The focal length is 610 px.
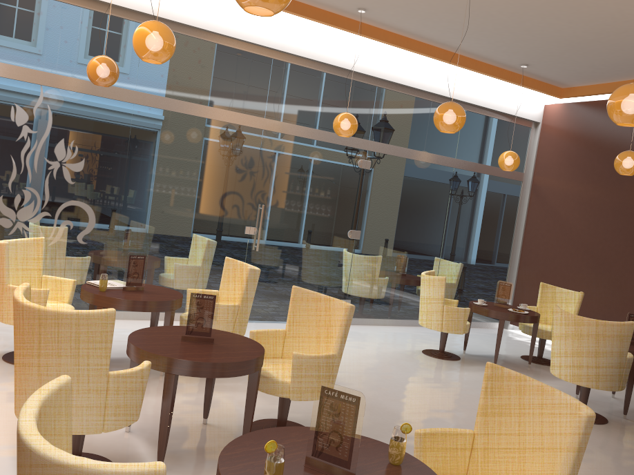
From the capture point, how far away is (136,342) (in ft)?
12.3

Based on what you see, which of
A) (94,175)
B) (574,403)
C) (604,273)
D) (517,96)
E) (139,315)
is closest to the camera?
(574,403)

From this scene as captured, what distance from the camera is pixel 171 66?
7097mm

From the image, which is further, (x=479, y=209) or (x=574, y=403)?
(x=479, y=209)

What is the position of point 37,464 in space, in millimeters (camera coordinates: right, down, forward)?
(-691, 563, 1513)

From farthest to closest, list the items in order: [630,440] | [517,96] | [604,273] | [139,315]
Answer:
[517,96]
[604,273]
[139,315]
[630,440]

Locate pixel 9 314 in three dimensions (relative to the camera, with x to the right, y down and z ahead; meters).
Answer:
(-2.49, 0.62, 4.93)

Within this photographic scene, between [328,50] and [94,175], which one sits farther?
[328,50]

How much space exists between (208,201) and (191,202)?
0.21 m

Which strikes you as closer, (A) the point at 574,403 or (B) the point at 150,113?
(A) the point at 574,403

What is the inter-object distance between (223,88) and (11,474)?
5204mm

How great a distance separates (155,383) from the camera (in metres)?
5.10

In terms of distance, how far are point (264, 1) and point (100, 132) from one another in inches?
183

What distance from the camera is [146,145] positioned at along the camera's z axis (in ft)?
23.2

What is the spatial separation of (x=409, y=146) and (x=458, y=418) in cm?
466

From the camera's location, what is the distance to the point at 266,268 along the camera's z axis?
804cm

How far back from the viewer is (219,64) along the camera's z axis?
7386 mm

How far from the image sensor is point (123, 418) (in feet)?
10.6

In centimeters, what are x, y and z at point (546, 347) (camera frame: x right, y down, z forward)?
(345, 165, 925)

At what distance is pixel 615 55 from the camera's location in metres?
7.63

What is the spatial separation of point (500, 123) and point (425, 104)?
156cm

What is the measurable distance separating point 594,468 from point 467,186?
222 inches

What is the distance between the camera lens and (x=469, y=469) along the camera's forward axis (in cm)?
300
